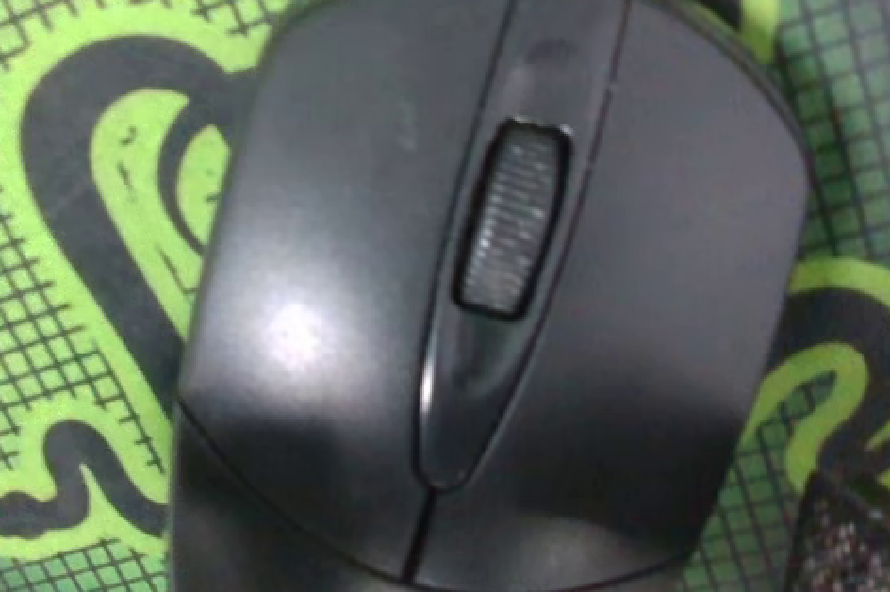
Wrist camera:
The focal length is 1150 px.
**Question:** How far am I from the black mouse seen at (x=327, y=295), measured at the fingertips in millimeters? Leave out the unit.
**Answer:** 28

